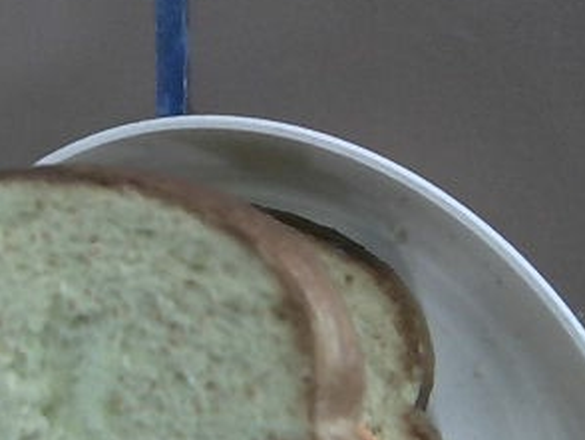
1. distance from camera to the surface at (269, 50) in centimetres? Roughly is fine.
24 cm
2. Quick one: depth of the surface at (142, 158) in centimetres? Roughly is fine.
23 cm
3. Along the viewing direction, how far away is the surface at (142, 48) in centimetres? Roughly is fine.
25 cm
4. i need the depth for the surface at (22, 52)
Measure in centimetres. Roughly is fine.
26 cm
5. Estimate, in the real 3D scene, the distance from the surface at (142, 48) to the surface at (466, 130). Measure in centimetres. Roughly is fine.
9 cm
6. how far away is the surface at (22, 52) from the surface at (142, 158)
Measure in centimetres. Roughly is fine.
7 cm
